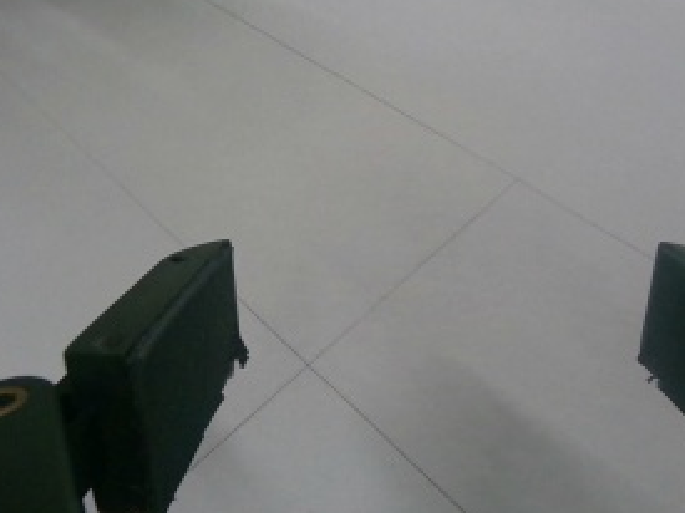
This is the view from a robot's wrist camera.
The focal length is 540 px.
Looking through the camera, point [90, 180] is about 190 mm away.
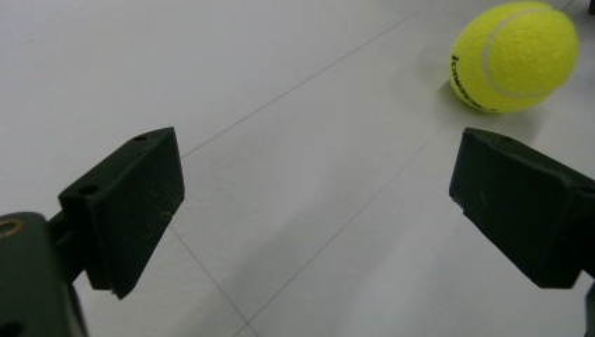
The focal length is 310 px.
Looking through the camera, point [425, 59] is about 244 mm away.
